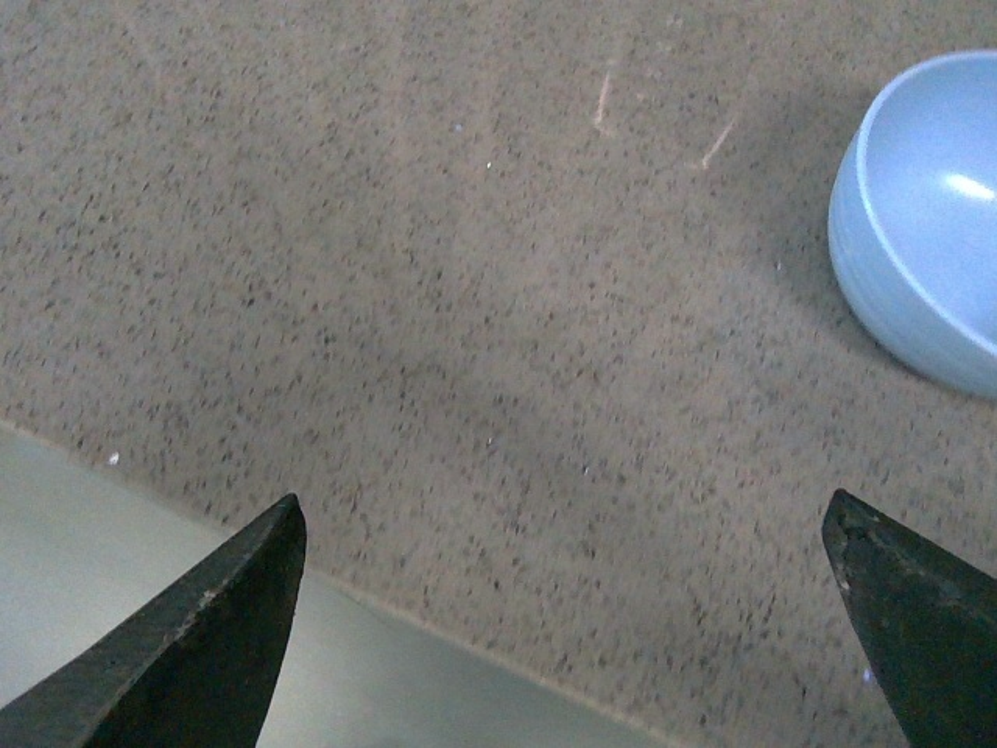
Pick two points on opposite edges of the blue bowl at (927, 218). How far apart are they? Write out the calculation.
Real span ≈ 10.6 cm
Edge pixels: (912, 67), (912, 366)
Span in the image = 366 − 67 = 299 px
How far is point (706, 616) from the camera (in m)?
0.202
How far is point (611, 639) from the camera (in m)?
0.197
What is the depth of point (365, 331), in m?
0.228
